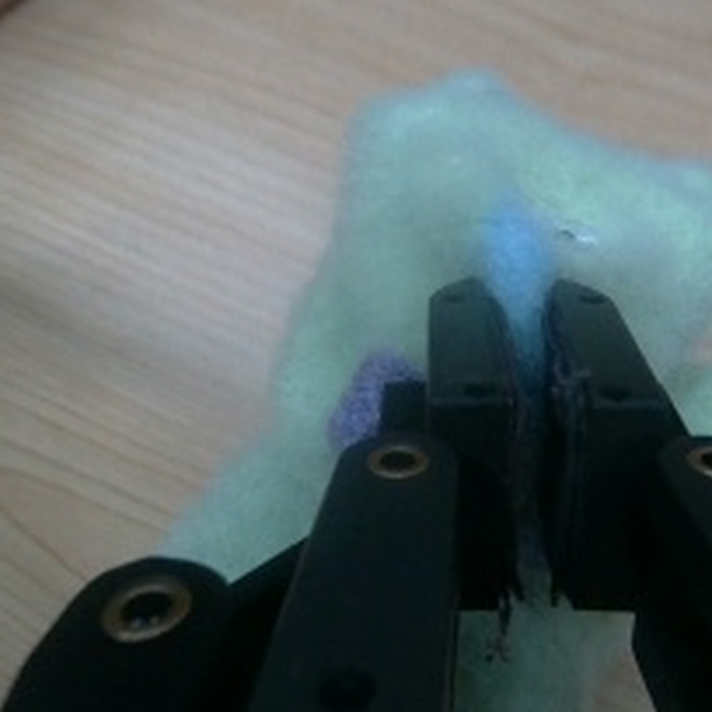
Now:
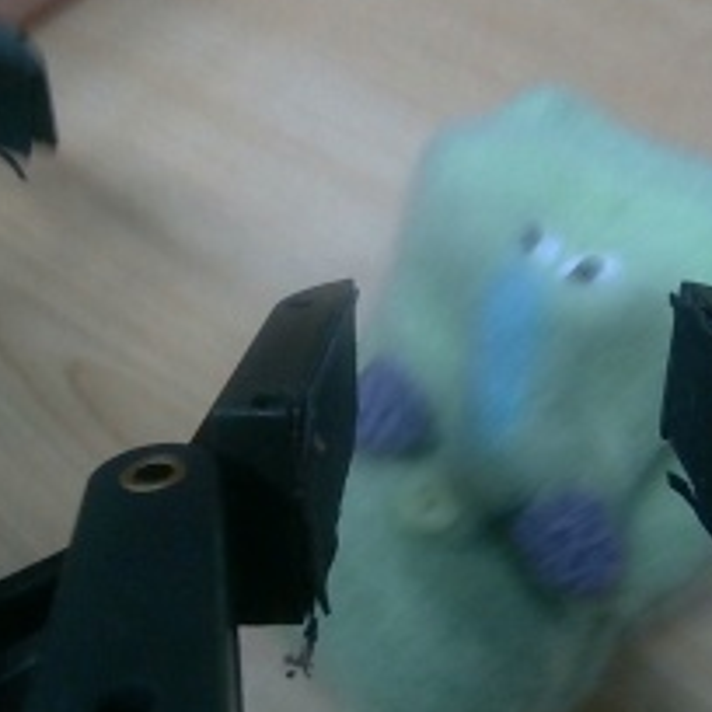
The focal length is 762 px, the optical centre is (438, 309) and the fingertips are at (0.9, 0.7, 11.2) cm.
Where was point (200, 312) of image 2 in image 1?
[118, 401]
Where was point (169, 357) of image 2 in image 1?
[90, 452]
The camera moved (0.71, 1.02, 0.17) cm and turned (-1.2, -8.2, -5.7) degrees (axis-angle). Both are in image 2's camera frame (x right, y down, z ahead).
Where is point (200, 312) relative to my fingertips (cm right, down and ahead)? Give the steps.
Match in image 1: (118, 401)
Lens distortion: small
Corrected for the turn = (118, 401) rotated by (1.2, 8.2, 5.7) degrees = (234, 355)
Disparity in y = 355 - 312 = 43 px
Pixels from centre = 355 - 309 = 46 px
Depth = (focal length * move down - pixels from centre * move ahead) / disparity = (762 * 1.02 - 46 * 0.17) / 43 = (777.24 - 7.82) / 43 = 769.42 / 43 = 17.9 cm
Right of the camera = (x - centre x) * depth / focal length = (200 - 438) * 17.9 / 762 = -5.6 cm
Down from the camera = (y - centre y) * depth / focal length = (312 - 309) * 17.9 / 762 = 0.1 cm
From the fingertips = (right, down, depth) - fingertips = (-5.6, 0.1, 17.9) - (0.9, 0.7, 11.2) = (-6.5, -0.6, 6.7) cm
Between the fingers? no
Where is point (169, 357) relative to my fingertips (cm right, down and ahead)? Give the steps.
Match in image 1: (90, 452)
Lens distortion: small
Corrected for the turn = (90, 452) rotated by (1.2, 8.2, 5.7) degrees = (204, 400)
Disparity in y = 400 - 357 = 43 px
Pixels from centre = 400 - 309 = 91 px
Depth = (focal length * move down - pixels from centre * move ahead) / disparity = (762 * 1.02 - 91 * 0.17) / 43 = (777.24 - 15.47) / 43 = 761.77 / 43 = 17.7 cm
Right of the camera = (x - centre x) * depth / focal length = (169 - 438) * 17.7 / 762 = -6.2 cm
Down from the camera = (y - centre y) * depth / focal length = (357 - 309) * 17.7 / 762 = 1.1 cm
From the fingertips = (right, down, depth) - fingertips = (-6.2, 1.1, 17.7) - (0.9, 0.7, 11.2) = (-7.1, 0.4, 6.5) cm
Between the fingers? no
